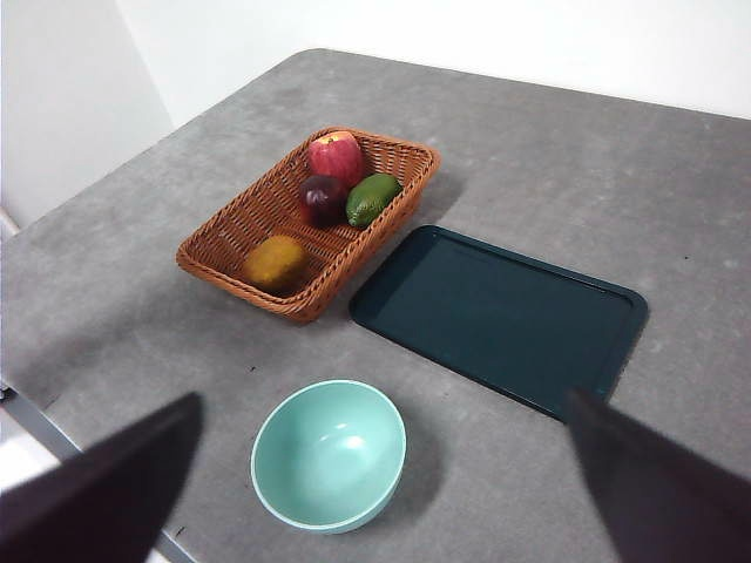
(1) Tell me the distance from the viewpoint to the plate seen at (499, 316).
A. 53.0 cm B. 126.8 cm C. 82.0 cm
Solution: A. 53.0 cm
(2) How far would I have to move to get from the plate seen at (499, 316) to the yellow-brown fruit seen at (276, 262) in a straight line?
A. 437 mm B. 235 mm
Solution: B. 235 mm
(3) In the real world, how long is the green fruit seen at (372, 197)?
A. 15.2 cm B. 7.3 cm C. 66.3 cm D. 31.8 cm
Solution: B. 7.3 cm
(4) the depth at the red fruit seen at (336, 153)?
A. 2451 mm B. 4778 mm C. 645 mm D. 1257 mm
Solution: C. 645 mm
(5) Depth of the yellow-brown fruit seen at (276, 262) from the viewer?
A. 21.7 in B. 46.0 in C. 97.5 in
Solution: A. 21.7 in
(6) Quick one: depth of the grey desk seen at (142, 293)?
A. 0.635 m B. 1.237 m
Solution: A. 0.635 m
